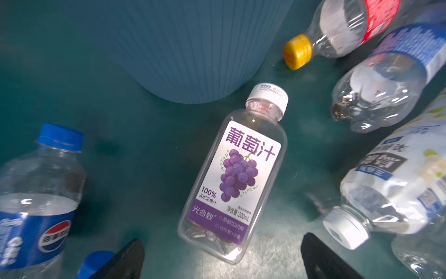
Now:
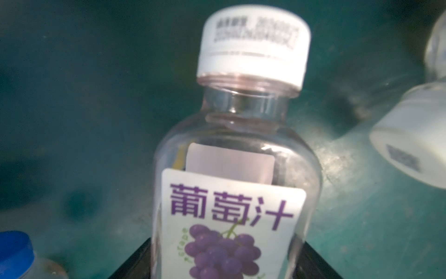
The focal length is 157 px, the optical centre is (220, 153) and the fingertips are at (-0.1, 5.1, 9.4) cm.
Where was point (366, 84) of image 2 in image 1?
[321, 197]
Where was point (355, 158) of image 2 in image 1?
[319, 234]
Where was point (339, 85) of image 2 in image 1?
[309, 196]
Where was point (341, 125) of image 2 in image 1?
[311, 215]
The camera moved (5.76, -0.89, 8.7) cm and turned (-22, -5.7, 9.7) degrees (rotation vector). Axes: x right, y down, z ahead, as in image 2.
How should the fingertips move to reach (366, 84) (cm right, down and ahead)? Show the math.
Same point in image 1: (321, 197)
Lens distortion: small, but non-square pixels can throw off triangulation
Depth by eye ≈ 8.1 cm
Right of the camera ≈ 7.6 cm
Down from the camera ≈ -3.4 cm
From the fingertips = (right, down, depth) − fingertips = (7.6, -3.4, 8.1) − (-0.1, 5.1, 9.4) = (7.7, -8.5, -1.3) cm
Is that point where the fingertips would close? no
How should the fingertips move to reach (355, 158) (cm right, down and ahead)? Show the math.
Same point in image 1: (319, 234)
Lens distortion: small
With the camera's turn undone = (319, 234) rotated by (22, 5.7, -9.7) degrees = (339, 153)
Disparity in x = 339 − 355 = -16 px
Pixels from centre = 339 − 220 = 119 px
Depth = (focal length × move right − pixels from centre × move ahead) ÷ disparity = (157 × 5.76 − 119 × 8.7) ÷ (-16) = (904.32 − 1035.3) ÷ (-16) = -130.98 ÷ (-16) = 8.2 cm
Right of the camera = (x − centre x) × depth ÷ focal length = (355 − 220) × 8.2 ÷ 157 = 7.1 cm
Down from the camera = (y − centre y) × depth ÷ focal length = (158 − 153) × 8.2 ÷ 157 = 0.3 cm
From the fingertips = (right, down, depth) − fingertips = (7.1, 0.3, 8.2) − (-0.1, 5.1, 9.4) = (7.2, -4.8, -1.2) cm
Is that point where the fingertips would close? no
